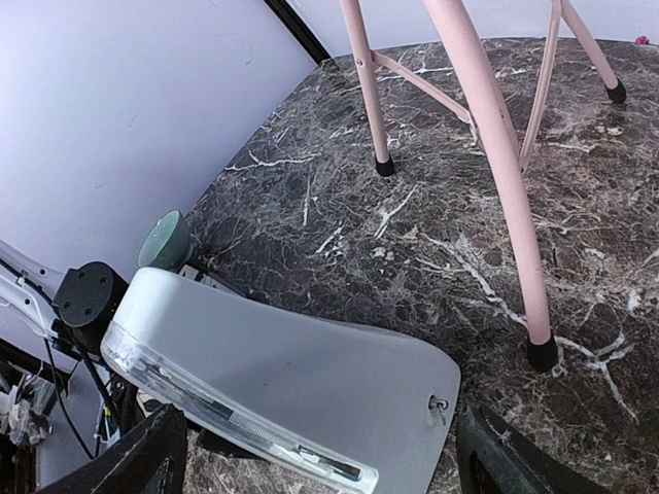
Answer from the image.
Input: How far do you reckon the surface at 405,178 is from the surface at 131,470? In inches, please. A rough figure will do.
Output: 14 inches
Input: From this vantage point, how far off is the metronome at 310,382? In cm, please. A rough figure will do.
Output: 13 centimetres
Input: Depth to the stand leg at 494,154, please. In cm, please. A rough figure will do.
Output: 14 centimetres
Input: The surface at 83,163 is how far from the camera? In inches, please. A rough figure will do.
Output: 23 inches
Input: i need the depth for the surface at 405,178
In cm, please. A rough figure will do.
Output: 36 centimetres
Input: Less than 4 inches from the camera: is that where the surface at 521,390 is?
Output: No
